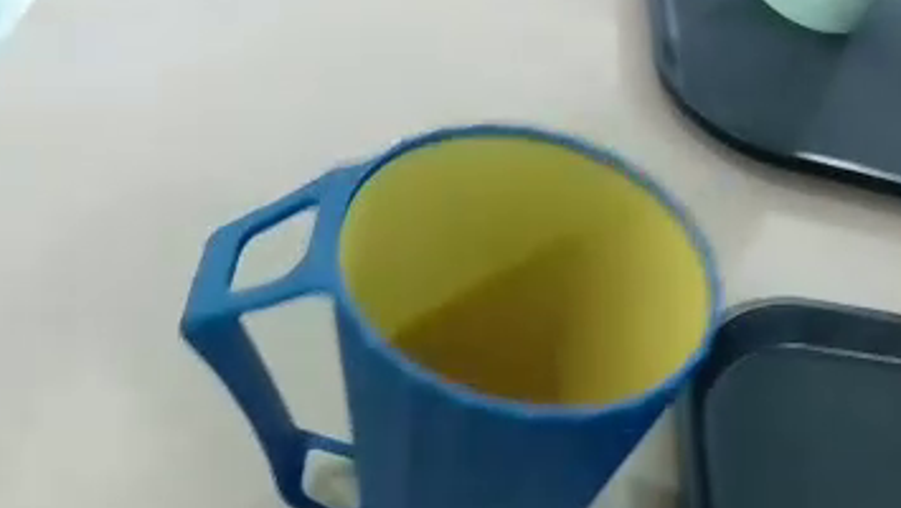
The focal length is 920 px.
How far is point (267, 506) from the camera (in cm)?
25.9
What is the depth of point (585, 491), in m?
0.19
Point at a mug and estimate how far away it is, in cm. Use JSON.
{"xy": [524, 295], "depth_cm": 23.1}
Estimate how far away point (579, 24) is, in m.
0.43
